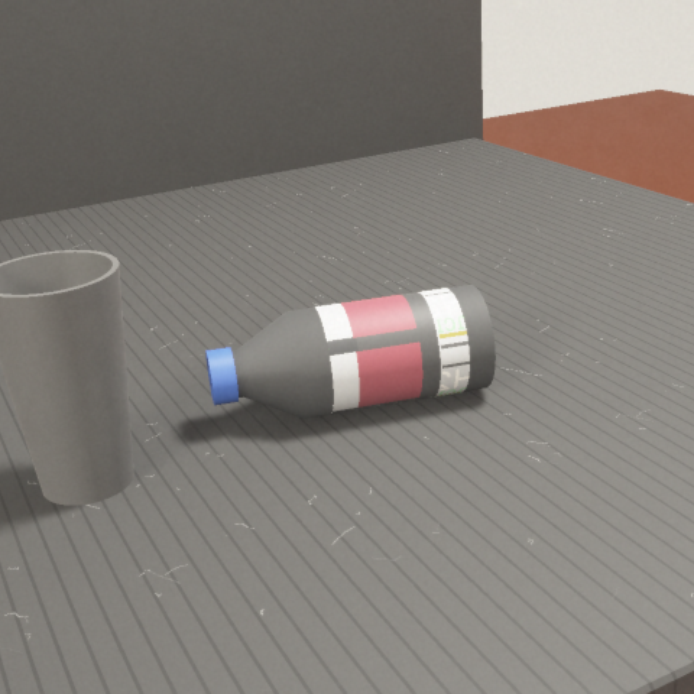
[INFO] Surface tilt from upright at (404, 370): 0°
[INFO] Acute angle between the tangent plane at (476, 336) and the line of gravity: 25°
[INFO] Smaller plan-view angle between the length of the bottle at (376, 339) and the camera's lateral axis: 13°
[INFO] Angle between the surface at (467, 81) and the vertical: 0°
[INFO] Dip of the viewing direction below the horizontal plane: 23°
